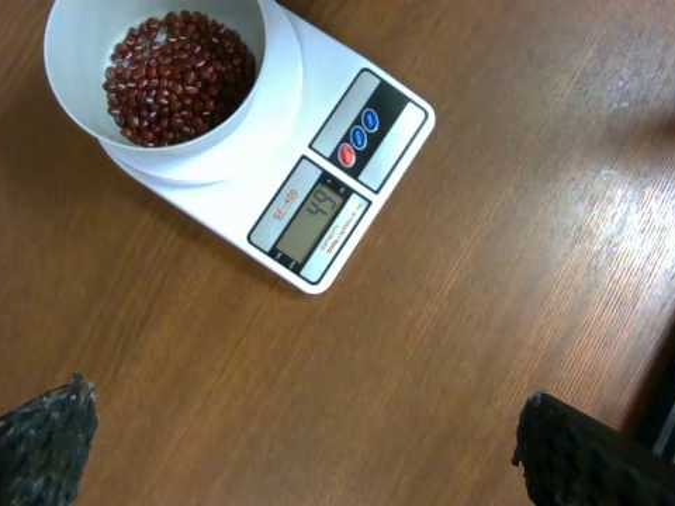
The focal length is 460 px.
Sideways, where's the grey LCD display compared to the fingertips? [mm] No need to be exact. right by 5 millimeters
How far does the hand have to reach forward to get level with the scale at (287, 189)? [mm] No need to be exact. 216 millimeters
Give me the side offset to the white bowl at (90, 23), measured from the fingertips. [mm] No need to be exact. left by 130 millimeters
What's the left-right separation from the fingertips to the scale? [mm] No need to be exact. left by 17 millimeters
How far is it, along the gripper's heading, from the fingertips to the white bowl? [mm] No need to be exact. 224 millimeters
Relative to the claw's center line in the wrist camera, how far up or down is the white bowl? [mm] No need to be exact. up by 77 millimeters
Say the depth of the grey LCD display. [mm] No need to be exact. 301 millimeters
